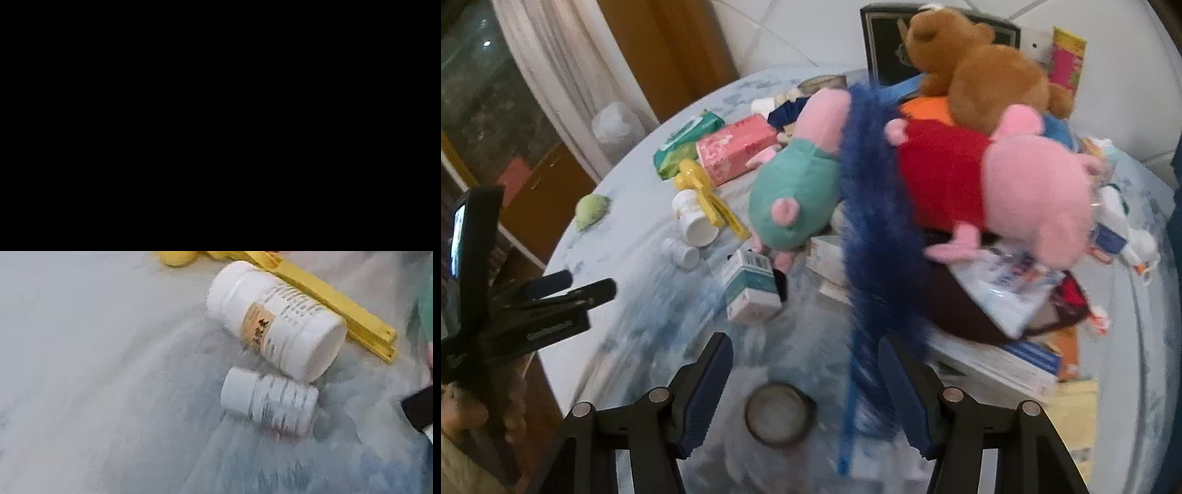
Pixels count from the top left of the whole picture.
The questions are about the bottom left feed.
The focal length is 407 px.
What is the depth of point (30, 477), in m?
0.226
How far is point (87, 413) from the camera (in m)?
0.242
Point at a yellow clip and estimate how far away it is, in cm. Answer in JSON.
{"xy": [279, 270], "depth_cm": 23.1}
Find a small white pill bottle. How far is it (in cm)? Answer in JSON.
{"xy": [269, 398], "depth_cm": 21.2}
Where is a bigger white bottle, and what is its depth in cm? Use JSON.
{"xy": [279, 320], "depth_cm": 21.2}
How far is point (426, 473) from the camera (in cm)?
20.5
